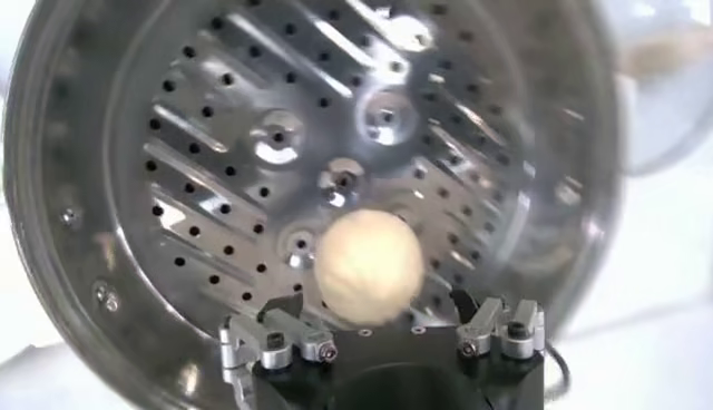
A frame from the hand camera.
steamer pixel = (67, 168)
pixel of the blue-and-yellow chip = not in view
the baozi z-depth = 217mm
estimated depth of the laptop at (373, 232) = laptop not visible
